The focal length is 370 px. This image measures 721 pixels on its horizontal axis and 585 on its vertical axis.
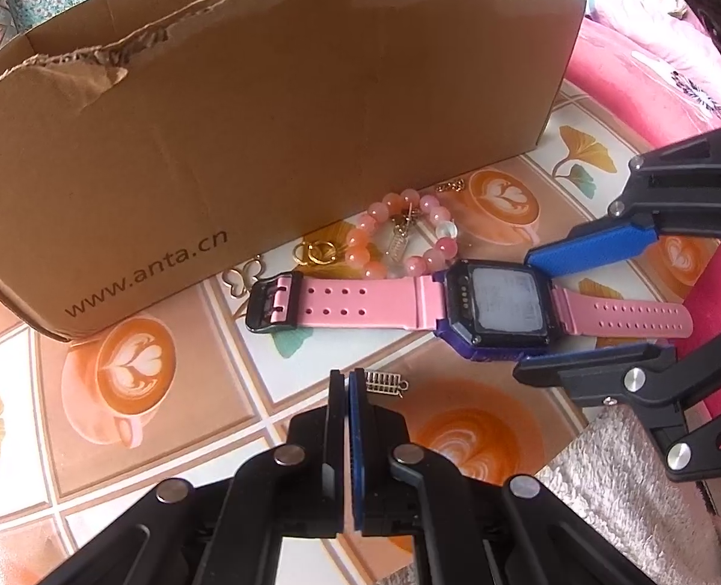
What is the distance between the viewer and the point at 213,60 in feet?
0.268

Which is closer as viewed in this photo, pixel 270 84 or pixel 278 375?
pixel 270 84

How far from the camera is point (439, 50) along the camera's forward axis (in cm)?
11.8

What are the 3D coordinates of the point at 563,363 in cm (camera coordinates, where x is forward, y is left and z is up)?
(11.2, -7.0, -2.4)

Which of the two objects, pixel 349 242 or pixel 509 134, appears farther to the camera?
pixel 509 134

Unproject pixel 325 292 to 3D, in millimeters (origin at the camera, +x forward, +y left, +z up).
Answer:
(143, 14, 0)

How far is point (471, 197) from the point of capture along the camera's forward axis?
0.620ft

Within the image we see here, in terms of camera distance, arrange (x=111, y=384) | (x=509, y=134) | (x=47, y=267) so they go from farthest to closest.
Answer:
(x=509, y=134), (x=111, y=384), (x=47, y=267)

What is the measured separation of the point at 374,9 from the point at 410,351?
123 millimetres

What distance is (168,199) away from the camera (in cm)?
11.1

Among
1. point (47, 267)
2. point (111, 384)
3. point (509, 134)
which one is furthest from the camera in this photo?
point (509, 134)

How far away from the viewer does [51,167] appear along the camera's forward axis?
7.4 cm

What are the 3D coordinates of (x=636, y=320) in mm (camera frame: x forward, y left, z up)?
(141, -133, -13)

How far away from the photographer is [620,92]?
0.261m

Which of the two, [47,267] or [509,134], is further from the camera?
[509,134]

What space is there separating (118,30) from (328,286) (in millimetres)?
260

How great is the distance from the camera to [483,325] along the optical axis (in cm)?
13.1

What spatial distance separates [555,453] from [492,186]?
0.472ft

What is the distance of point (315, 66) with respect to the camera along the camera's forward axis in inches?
3.99

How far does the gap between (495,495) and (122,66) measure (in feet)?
0.456

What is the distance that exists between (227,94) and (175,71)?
0.019 meters

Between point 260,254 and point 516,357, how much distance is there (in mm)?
118

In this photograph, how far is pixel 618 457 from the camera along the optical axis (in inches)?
4.97
